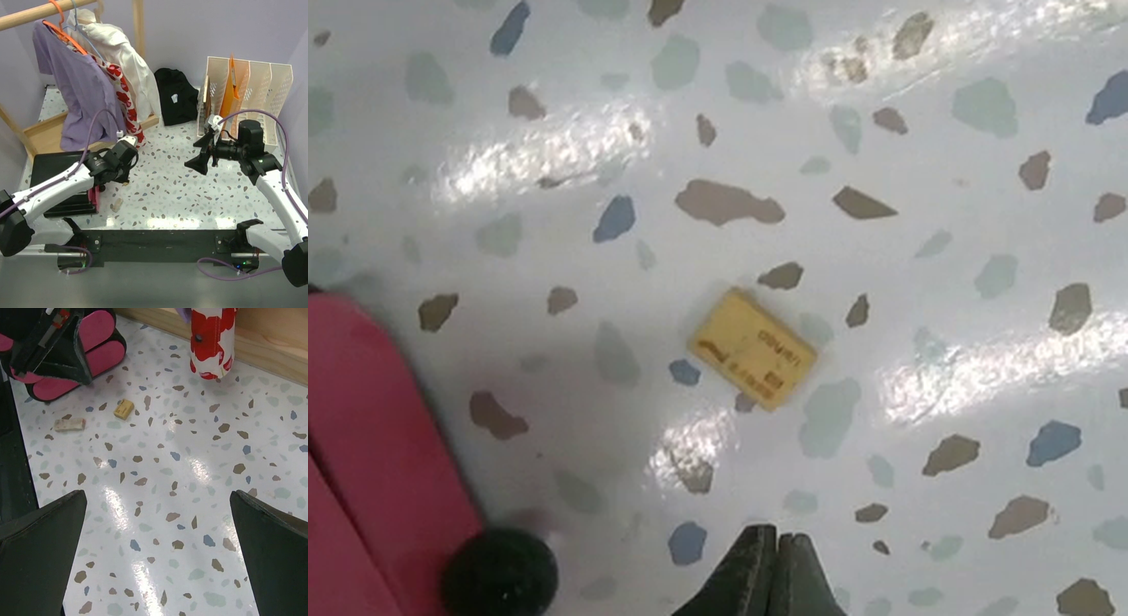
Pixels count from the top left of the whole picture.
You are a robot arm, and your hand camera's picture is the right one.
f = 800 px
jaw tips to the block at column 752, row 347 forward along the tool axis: 8.7 cm
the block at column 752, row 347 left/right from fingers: Left: 1.1 cm
